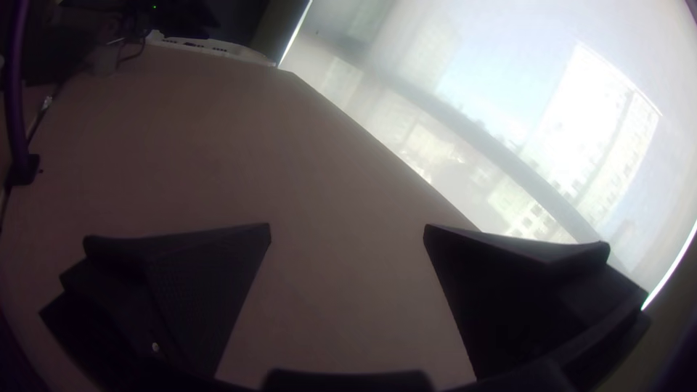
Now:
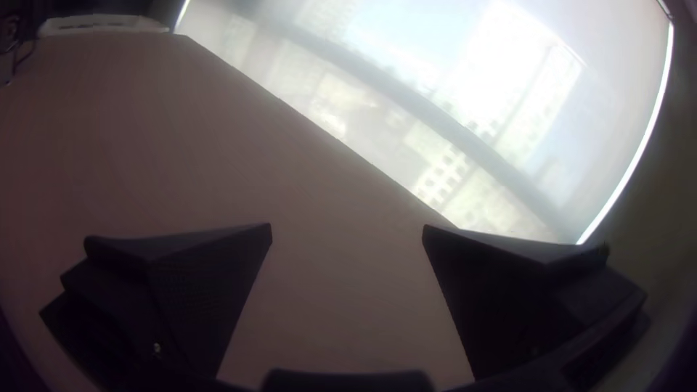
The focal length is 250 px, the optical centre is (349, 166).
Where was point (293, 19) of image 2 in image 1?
[399, 71]
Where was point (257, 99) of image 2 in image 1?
[366, 145]
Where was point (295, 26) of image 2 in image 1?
[400, 77]
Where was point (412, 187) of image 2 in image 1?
hidden
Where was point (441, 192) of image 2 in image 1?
hidden
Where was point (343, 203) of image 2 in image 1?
hidden
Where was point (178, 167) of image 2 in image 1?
[298, 197]
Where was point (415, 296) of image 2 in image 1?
hidden
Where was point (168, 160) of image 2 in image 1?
[289, 189]
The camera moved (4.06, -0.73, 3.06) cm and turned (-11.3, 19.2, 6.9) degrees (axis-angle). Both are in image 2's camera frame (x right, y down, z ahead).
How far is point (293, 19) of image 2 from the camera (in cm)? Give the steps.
Same point in image 1: (399, 71)
Lens distortion: too large to triangulate
Depth by eye ~ 67.2 cm
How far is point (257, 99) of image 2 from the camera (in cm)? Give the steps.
Same point in image 1: (366, 145)
Lens distortion: too large to triangulate
Depth by eye ~ 52.6 cm
